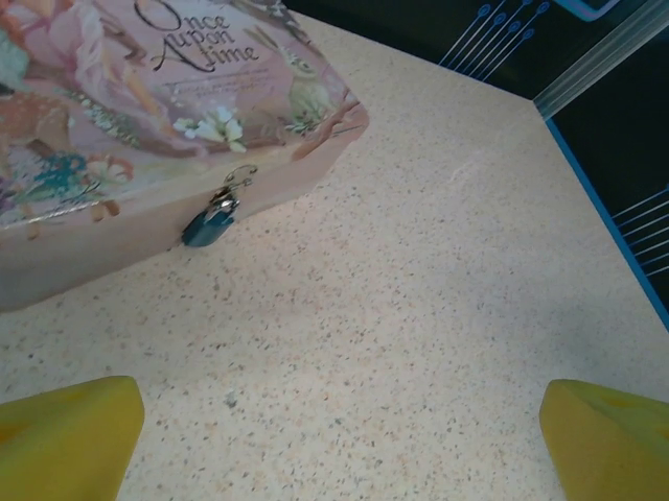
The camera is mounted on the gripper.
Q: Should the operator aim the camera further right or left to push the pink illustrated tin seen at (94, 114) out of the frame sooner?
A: right
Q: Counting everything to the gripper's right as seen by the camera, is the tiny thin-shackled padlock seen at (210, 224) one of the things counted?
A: no
